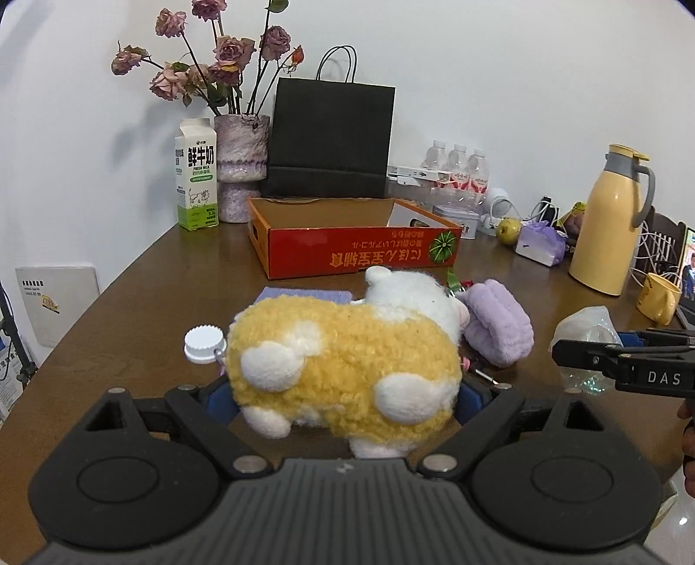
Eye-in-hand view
From the viewpoint of this photo, point (x=535, y=324) is 0.393 m away.
The z-distance from the camera to point (x=227, y=191) is 0.651 m.
The depth at point (x=281, y=372) is 0.099 m.
The camera's distance to point (x=531, y=383) comes out to 0.279 m.
Looking through the camera, point (x=561, y=166) is about 0.823 m away.
A string stretched from point (x=535, y=324) to point (x=281, y=372) would measure 0.408 m.
Measured point to point, point (x=561, y=166) and point (x=227, y=191) are 0.987 m apart.
